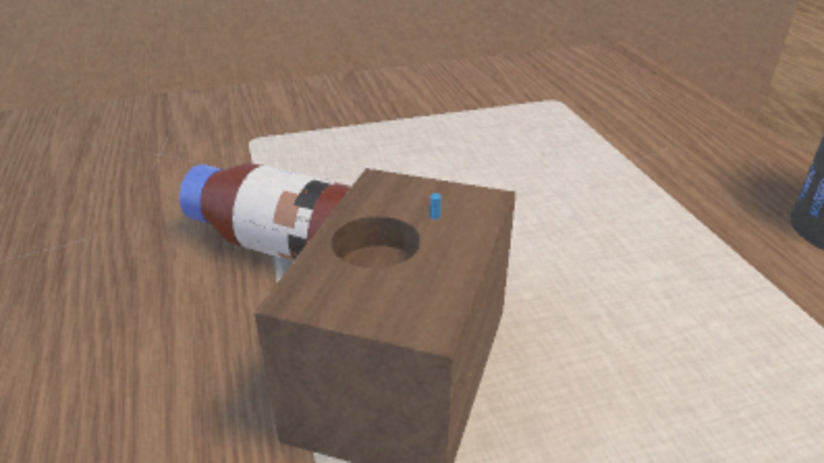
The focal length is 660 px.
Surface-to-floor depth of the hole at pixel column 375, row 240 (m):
0.014 metres
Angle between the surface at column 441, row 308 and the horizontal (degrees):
0°
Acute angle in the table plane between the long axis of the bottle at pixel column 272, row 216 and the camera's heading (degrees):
66°
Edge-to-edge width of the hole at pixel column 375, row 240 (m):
0.033 metres
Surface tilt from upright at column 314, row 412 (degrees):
0°
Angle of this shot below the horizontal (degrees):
34°
